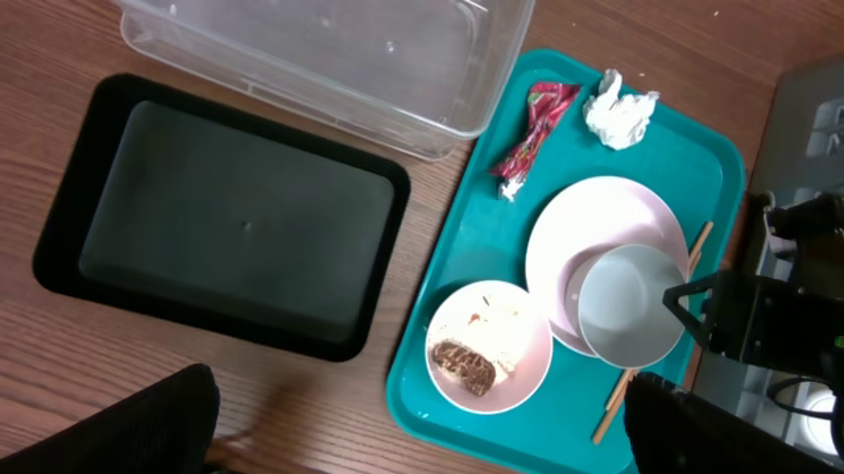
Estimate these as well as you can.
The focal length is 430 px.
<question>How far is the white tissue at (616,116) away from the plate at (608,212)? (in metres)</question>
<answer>0.099 metres</answer>
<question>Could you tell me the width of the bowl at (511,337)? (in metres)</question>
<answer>0.119 metres</answer>
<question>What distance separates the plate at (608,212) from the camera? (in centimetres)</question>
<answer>45.4 centimetres</answer>
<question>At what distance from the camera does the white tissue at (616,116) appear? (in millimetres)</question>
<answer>431 millimetres</answer>
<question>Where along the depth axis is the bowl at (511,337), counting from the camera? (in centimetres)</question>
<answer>42.0 centimetres</answer>
